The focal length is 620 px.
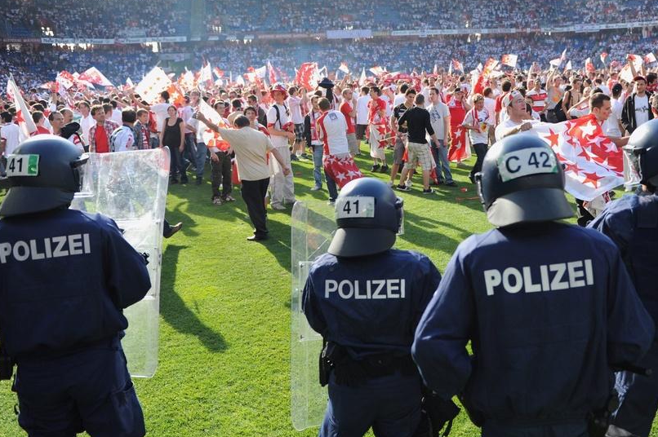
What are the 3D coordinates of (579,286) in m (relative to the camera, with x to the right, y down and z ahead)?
(0.84, 0.23, 2.05)

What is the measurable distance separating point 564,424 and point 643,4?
57302 millimetres

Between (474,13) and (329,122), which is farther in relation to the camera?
(474,13)

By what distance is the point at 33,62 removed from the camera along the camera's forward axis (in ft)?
150

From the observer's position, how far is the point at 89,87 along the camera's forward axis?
85.2ft

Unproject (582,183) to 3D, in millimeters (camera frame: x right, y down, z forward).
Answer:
(2431, -333, 5841)

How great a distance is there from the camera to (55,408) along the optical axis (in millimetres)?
2958

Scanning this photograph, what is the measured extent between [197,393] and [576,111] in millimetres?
7333

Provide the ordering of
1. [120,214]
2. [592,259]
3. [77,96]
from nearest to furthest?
[592,259] → [120,214] → [77,96]

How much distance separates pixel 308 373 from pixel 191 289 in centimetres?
387

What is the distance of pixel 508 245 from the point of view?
2083 millimetres

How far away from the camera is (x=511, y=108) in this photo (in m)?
8.15

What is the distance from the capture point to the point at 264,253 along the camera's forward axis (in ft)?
27.7

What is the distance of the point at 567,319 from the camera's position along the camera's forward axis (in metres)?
2.07

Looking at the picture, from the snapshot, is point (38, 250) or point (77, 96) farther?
point (77, 96)

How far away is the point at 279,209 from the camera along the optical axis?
10823 millimetres

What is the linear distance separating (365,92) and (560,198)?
13.9 meters

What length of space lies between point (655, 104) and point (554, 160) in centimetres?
504

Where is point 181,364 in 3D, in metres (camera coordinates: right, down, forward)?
(-1.25, 1.24, 5.39)

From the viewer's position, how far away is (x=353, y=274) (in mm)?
2721

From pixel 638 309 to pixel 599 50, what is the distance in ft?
178

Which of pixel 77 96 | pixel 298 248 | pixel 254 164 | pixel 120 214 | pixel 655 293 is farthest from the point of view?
pixel 77 96

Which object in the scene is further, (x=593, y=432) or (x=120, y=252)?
(x=120, y=252)
